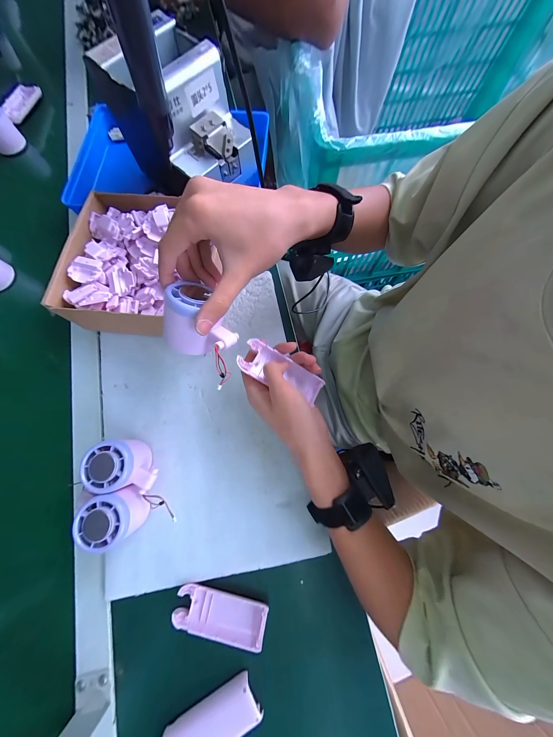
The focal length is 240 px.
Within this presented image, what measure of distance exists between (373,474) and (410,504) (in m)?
0.195

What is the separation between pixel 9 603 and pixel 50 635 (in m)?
0.116

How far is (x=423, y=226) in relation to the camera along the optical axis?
0.272 m

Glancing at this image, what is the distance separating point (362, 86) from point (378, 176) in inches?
15.02

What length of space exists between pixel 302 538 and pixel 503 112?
17.95 inches

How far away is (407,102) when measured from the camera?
0.707m

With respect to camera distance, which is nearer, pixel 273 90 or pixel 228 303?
pixel 228 303

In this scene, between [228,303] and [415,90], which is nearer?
[228,303]

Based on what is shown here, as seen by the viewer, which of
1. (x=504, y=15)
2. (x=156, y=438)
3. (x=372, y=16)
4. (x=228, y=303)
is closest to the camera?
(x=228, y=303)

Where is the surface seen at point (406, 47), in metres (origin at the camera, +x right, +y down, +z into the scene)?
(0.326, -0.809, 0.594)

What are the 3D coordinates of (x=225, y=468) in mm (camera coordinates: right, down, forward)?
(-65, 129, 302)

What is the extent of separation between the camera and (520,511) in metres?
0.171

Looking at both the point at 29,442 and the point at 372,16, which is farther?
the point at 29,442

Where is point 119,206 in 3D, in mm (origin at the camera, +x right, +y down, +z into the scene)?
(-241, -250, 363)

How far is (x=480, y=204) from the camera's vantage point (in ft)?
0.728

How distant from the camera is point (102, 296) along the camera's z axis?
31.2 cm

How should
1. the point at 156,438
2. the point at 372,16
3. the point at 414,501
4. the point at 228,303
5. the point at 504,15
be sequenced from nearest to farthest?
the point at 228,303 < the point at 156,438 < the point at 414,501 < the point at 372,16 < the point at 504,15

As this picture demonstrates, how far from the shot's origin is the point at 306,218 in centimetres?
21.6

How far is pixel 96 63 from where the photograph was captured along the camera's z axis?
0.295 metres

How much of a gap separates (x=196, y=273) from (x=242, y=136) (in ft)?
0.898

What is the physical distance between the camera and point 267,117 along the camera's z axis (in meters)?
0.418

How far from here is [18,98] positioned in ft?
1.534

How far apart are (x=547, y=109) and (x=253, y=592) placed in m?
0.532
